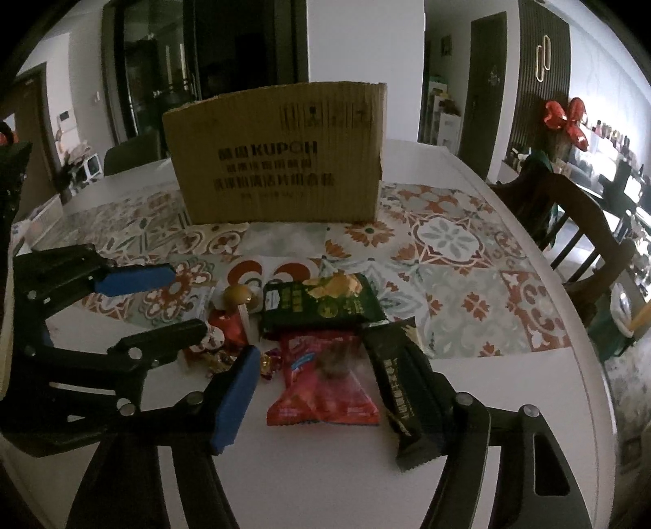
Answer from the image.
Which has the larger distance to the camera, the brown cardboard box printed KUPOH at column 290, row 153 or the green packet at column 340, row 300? brown cardboard box printed KUPOH
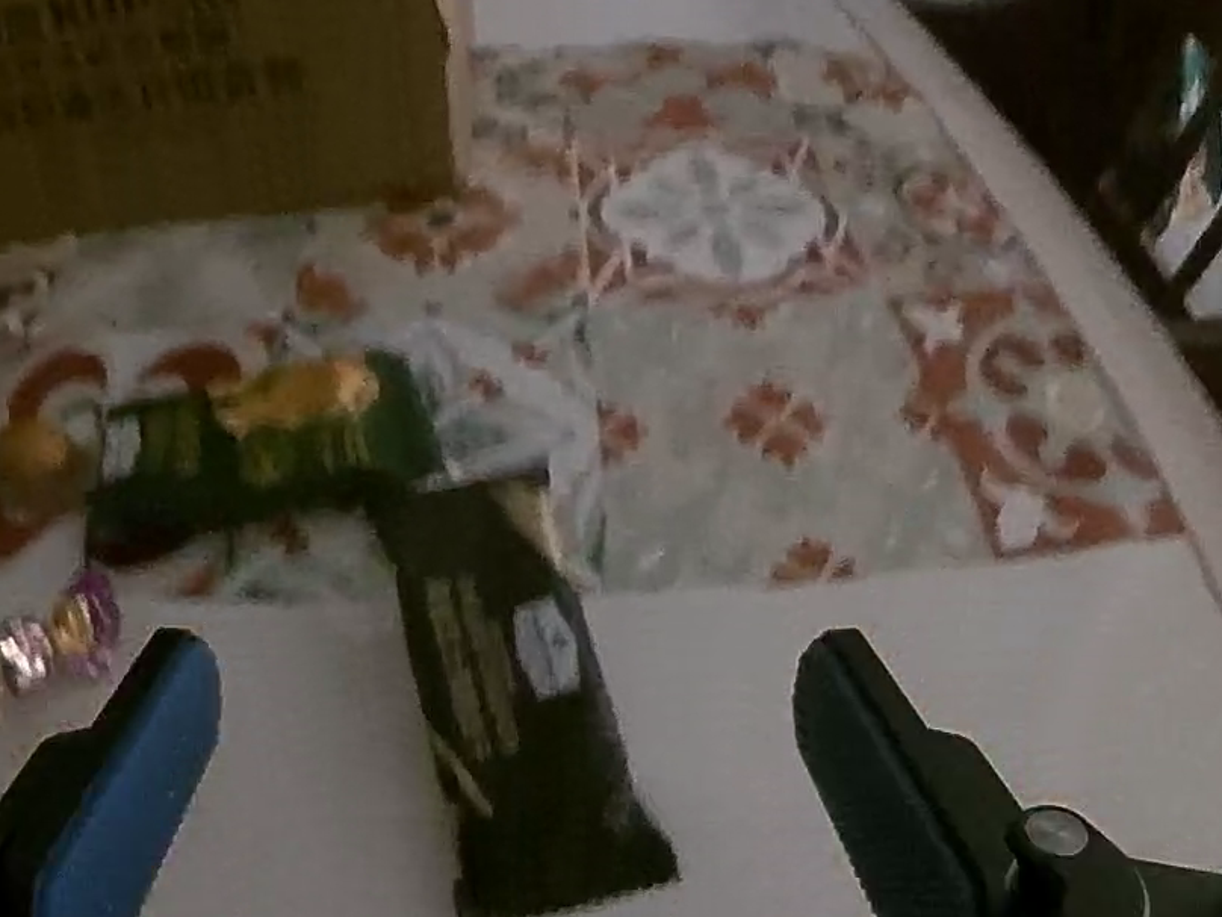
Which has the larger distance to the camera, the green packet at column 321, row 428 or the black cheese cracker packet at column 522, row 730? green packet
